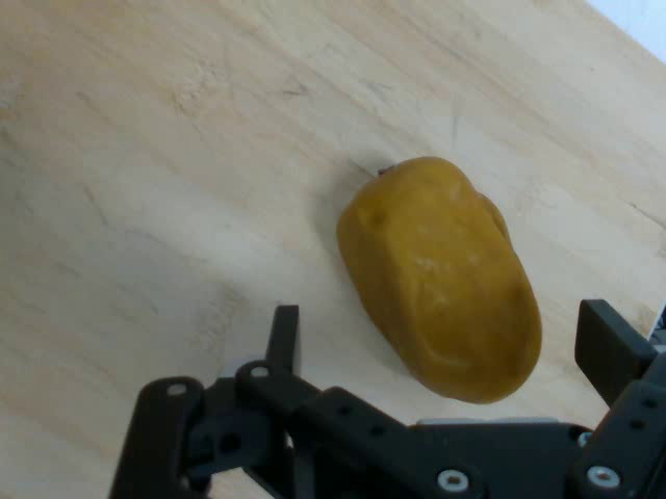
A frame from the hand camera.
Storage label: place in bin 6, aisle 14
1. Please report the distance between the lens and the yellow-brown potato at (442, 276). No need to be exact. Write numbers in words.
Twenty-one centimetres.
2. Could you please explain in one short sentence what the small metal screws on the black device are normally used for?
They are normally used to hold parts together.
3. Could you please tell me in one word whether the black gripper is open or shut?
Open
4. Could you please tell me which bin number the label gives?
Bin 6
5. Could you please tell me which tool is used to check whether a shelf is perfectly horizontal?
A spirit level
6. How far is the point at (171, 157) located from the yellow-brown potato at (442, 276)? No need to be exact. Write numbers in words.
Eleven centimetres.
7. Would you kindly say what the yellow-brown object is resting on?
A light wooden surface
